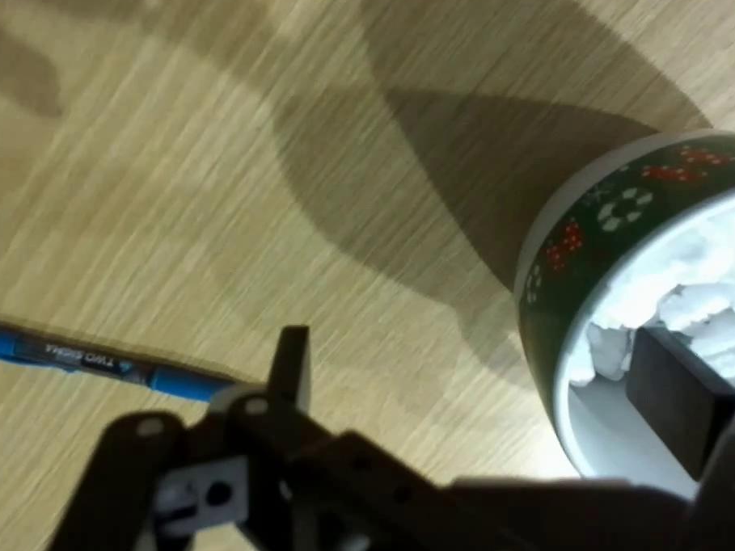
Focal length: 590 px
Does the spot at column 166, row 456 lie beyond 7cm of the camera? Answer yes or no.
Yes

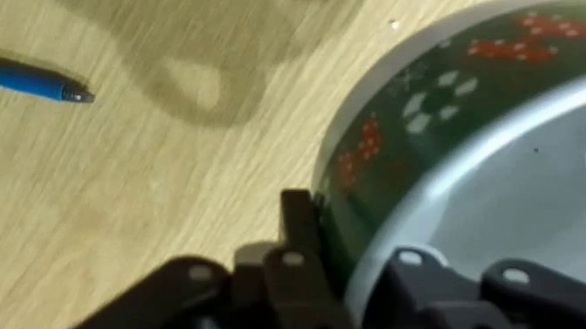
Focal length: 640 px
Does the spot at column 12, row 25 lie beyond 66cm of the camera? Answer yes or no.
No

